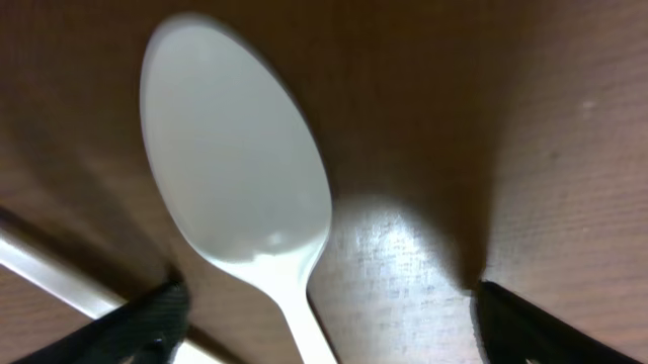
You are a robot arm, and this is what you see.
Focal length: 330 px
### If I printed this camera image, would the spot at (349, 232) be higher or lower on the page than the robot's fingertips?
Higher.

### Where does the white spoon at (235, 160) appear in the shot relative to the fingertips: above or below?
Above.

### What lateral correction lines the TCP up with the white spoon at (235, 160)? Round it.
Left by 2 centimetres.

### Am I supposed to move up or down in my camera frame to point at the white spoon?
Up.

